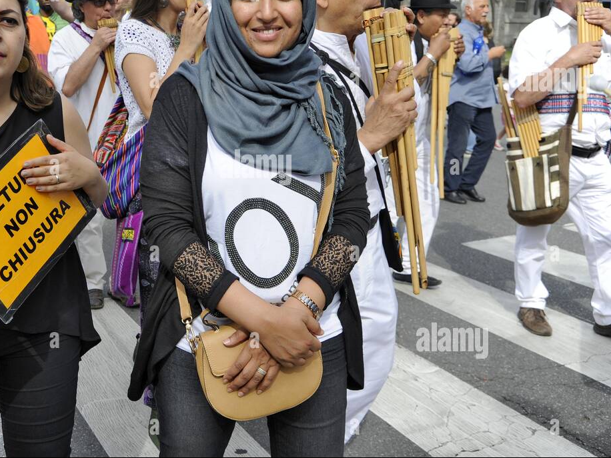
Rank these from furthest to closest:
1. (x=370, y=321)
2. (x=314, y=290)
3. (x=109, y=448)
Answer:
1. (x=109, y=448)
2. (x=370, y=321)
3. (x=314, y=290)

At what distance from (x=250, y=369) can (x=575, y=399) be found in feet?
9.12

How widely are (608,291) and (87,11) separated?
13.4ft

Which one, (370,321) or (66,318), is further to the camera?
(370,321)

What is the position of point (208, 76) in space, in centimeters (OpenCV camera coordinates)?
(-27, -43, 208)

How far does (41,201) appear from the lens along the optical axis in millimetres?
2259

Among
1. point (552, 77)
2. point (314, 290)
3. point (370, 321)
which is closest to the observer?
point (314, 290)

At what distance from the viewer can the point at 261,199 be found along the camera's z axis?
81.2 inches

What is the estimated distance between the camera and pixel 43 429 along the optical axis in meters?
2.36

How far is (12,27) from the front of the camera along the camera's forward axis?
2234mm

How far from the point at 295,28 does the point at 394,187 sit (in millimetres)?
1409

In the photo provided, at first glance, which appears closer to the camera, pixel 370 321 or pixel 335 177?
pixel 335 177

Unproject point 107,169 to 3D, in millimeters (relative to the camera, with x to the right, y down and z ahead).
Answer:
(-832, -252, 3130)

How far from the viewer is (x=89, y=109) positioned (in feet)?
16.7

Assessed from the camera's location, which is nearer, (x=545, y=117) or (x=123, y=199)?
(x=123, y=199)

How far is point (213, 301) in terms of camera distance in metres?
2.00

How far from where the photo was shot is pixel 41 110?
2.37 metres

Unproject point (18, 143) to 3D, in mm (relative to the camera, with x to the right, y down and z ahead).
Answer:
(-839, -249, 2154)

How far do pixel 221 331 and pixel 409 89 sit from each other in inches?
47.9

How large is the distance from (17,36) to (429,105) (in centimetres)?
435

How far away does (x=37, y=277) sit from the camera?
2.25m

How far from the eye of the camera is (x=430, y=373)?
4.54m

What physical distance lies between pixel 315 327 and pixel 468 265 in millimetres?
4700
